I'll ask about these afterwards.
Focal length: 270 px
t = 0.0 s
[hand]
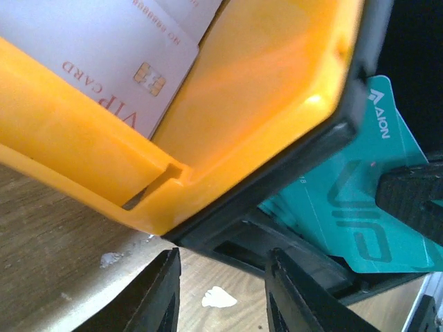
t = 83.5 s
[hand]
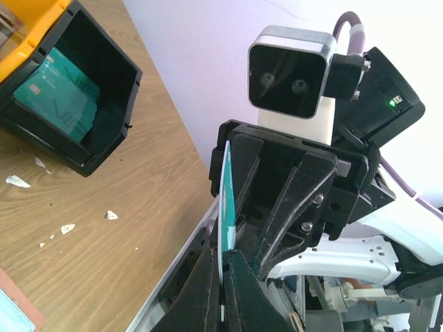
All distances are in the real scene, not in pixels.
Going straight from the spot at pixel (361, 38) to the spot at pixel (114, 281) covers 352 millimeters.
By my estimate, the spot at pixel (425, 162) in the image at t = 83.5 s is 600 millimeters from the camera.
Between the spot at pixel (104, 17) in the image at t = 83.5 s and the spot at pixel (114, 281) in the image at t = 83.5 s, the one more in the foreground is the spot at pixel (114, 281) in the image at t = 83.5 s.
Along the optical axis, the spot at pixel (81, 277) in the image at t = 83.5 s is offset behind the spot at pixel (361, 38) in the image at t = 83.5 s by 135 millimeters.
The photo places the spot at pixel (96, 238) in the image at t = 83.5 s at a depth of 332 millimeters.
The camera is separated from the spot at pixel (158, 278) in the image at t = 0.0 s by 74 millimeters.
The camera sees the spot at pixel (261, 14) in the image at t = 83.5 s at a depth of 577 millimeters.
